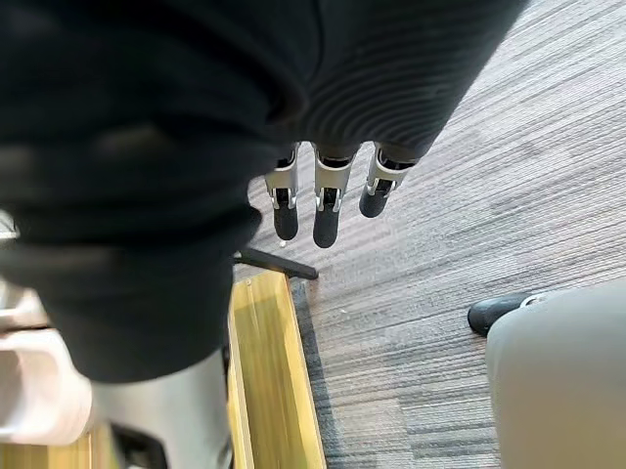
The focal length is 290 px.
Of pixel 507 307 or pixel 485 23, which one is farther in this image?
pixel 507 307

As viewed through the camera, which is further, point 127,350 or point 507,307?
point 507,307

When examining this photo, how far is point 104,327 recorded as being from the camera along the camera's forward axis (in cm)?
5.1

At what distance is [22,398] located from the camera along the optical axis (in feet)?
0.830

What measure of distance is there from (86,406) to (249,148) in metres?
0.263

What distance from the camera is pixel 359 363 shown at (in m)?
0.576

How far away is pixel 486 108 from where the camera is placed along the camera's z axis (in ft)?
1.779

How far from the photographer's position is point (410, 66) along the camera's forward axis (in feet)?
0.173

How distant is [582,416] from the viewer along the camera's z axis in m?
0.142

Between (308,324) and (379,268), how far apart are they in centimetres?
19.9

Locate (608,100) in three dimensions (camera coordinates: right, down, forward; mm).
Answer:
(477, -231, 451)

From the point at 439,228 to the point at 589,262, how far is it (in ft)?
0.700

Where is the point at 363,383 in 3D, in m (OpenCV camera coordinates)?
(0.110, 0.263, 0.565)

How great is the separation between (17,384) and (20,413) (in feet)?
0.083

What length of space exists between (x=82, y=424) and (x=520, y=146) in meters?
0.677

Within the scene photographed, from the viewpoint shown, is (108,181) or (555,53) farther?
(555,53)

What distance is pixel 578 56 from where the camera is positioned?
0.483m

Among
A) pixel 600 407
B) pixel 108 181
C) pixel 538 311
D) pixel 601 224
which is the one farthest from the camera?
pixel 601 224

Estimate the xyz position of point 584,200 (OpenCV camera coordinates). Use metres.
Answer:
(0.426, -0.070, 0.447)

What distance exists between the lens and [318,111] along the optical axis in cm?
6.1

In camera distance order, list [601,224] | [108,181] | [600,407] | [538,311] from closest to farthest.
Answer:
[108,181]
[600,407]
[538,311]
[601,224]

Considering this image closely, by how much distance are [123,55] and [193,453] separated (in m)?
0.073

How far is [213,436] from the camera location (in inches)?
2.63
